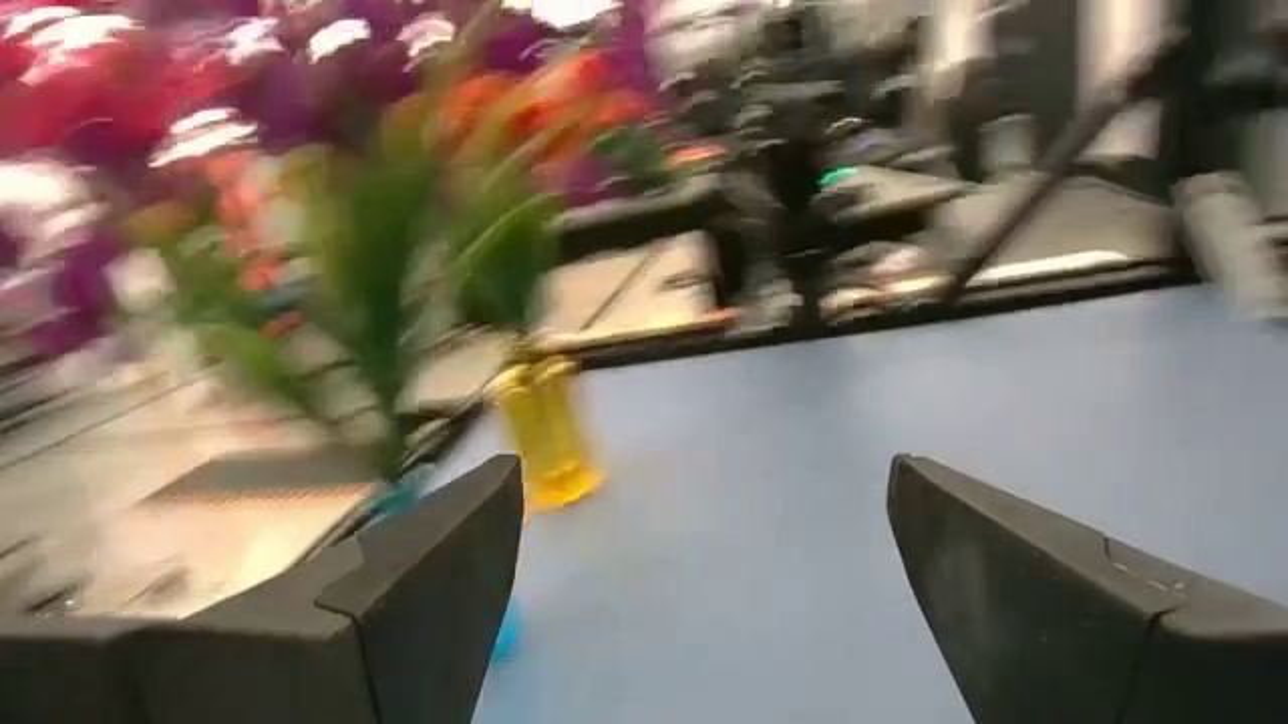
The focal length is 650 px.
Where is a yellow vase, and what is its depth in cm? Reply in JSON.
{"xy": [534, 391], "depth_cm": 47.8}
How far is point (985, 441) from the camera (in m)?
0.445
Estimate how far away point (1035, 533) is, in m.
0.075
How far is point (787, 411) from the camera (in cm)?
55.6
